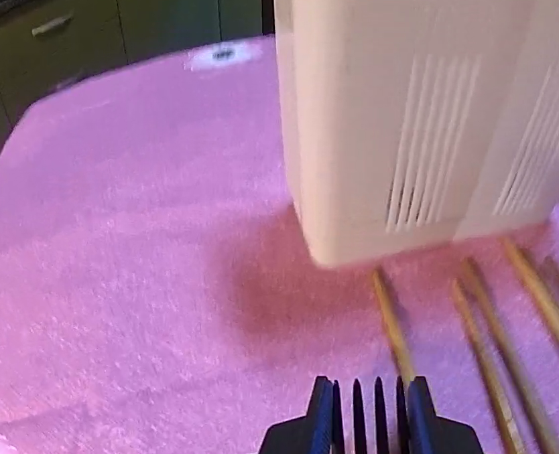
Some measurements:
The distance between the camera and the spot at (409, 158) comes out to 138 mm.
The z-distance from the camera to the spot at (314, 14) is 101 mm.
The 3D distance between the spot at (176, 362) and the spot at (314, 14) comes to 128 mm.
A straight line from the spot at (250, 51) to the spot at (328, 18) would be 299 mm long.
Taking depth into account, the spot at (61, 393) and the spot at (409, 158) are 164 mm apart.
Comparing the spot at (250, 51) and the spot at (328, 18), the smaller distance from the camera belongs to the spot at (328, 18).
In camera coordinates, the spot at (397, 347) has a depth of 144 mm.
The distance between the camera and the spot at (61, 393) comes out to 145 mm.
